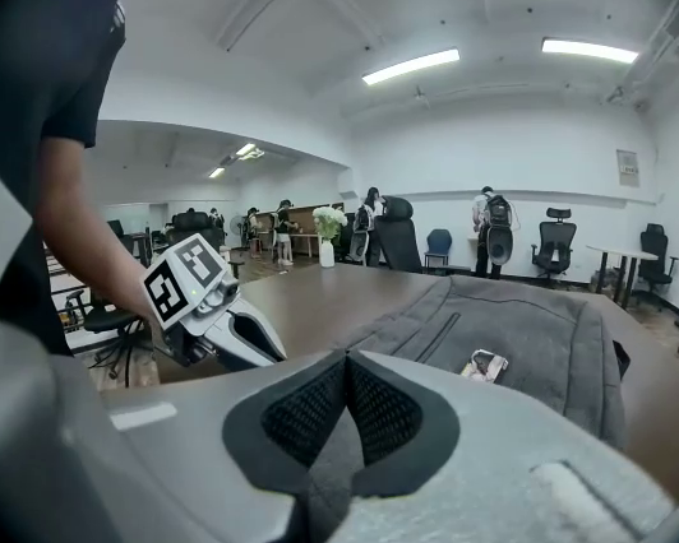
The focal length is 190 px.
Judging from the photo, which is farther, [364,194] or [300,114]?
[364,194]

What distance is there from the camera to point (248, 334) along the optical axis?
9.67 inches

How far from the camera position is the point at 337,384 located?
0.099 meters

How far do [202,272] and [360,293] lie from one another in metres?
0.437

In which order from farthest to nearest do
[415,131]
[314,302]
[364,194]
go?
[364,194]
[415,131]
[314,302]

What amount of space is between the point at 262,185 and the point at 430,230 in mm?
4589

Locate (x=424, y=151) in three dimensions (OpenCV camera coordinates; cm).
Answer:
(144.0, -204.0, 274.0)

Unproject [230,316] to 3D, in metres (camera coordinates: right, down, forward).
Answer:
(-0.134, 0.057, 0.220)

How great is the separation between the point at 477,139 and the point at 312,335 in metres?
3.542

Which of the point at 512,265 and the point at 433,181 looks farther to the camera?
the point at 433,181

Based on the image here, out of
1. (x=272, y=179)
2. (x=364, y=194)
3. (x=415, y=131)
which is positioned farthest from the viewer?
(x=272, y=179)

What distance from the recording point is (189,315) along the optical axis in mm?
171

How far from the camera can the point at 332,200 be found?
4090mm

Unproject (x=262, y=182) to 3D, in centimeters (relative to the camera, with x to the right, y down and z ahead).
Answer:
(-222.4, -249.9, 496.5)

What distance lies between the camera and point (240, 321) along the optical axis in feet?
0.777

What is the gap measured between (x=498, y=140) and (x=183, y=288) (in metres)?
3.668

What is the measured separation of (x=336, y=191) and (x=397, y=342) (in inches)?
162.81

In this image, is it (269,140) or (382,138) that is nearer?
(269,140)

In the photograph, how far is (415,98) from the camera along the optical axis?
2189 mm

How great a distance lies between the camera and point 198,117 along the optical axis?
58.82 inches

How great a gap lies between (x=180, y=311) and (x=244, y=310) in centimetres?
9.4

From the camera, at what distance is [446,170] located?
2.634m

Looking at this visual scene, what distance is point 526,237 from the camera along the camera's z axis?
2138mm
